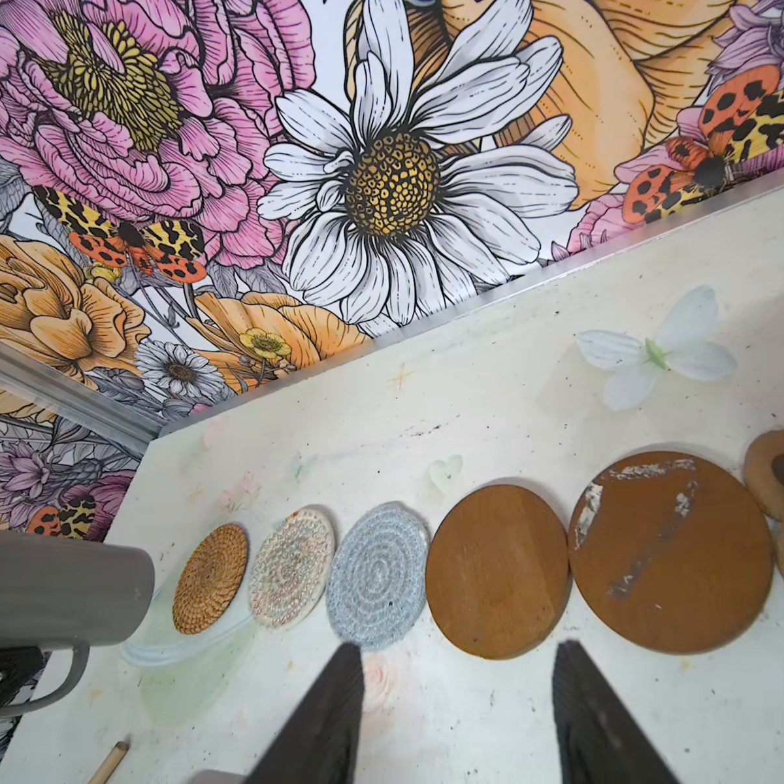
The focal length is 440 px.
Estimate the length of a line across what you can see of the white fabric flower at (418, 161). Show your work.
Real span ~ 25.1 cm
Opposite edges: (280, 178), (558, 144)
Span in the image = sqrt((558 - 280)**2 + (178 - 144)**2) = 280 px
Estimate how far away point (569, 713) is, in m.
0.08
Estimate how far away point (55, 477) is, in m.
0.67
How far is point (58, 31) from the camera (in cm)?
32.8
